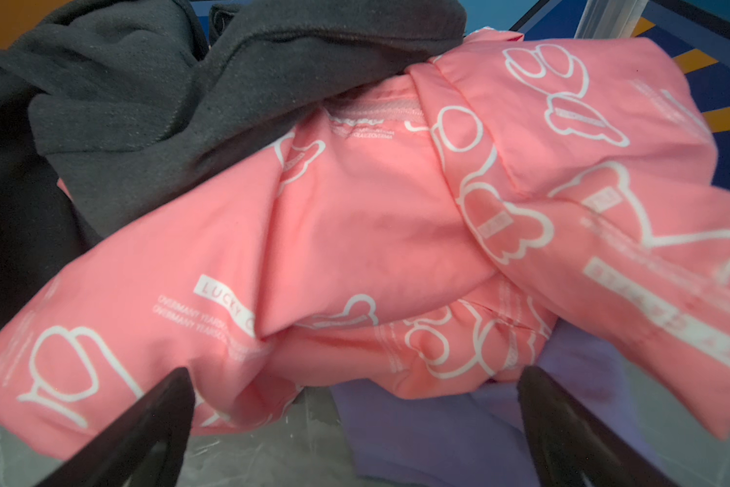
Q: is the claw on the left of the cloth @ (449, 443)?
A: yep
Q: In camera-relative terms, what left/right, up/down and forward/back movement carries the pink garment @ (335, 264) to the position of the cloth @ (449, 443)? Round it.
A: 2in right, 3in down and 1in forward
